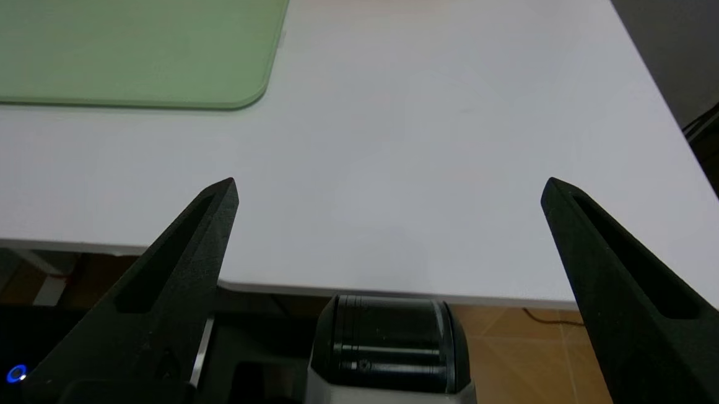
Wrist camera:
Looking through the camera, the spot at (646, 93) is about 41.0 centimetres away.
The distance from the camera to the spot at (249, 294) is 35.0 centimetres.
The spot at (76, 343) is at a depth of 6.6 centimetres.
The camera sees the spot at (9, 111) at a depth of 38.3 centimetres.
